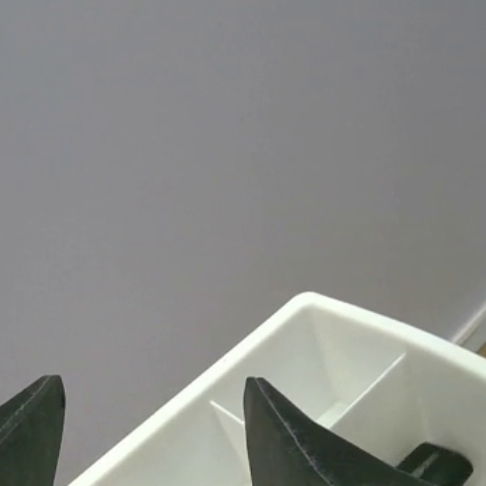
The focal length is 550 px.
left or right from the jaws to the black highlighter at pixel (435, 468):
right
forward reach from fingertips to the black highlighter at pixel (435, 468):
15 millimetres
